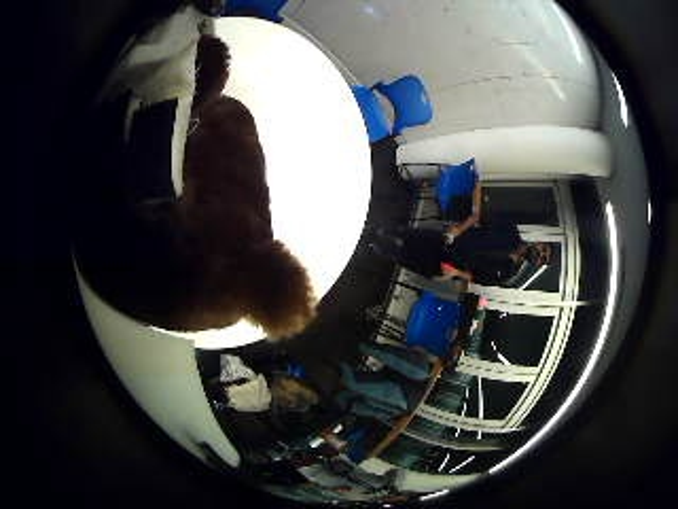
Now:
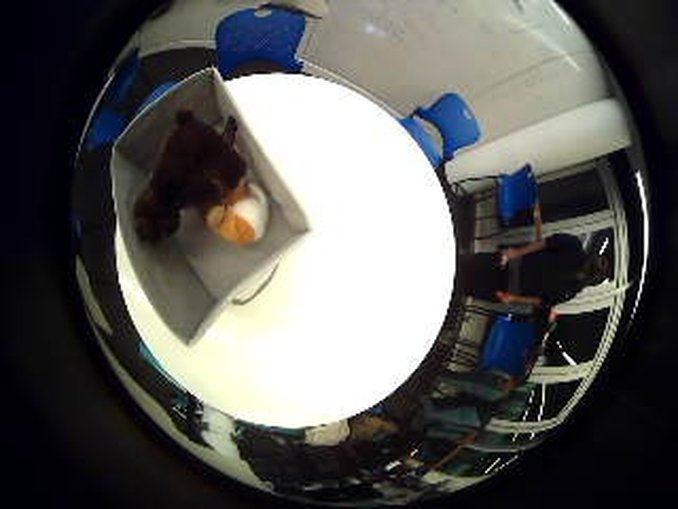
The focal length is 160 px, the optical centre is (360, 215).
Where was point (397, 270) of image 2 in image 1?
[297, 181]
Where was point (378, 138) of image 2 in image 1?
[312, 76]
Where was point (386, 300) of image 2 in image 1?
[280, 204]
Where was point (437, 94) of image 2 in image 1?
[400, 74]
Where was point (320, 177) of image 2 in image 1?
[249, 87]
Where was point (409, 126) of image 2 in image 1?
[360, 91]
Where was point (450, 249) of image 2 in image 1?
[363, 189]
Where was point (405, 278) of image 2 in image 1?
[305, 193]
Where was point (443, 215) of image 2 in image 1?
[362, 157]
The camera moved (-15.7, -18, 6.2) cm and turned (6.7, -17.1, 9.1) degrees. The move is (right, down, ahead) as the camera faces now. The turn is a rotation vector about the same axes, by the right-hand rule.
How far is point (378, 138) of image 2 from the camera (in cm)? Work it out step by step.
Match in image 1: (312, 76)
Lens distortion: too large to triangulate
Depth by eye ≈ 48.4 cm
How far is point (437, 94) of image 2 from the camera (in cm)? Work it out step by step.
Match in image 1: (400, 74)
Lens distortion: too large to triangulate
Depth by eye ≈ 127.9 cm
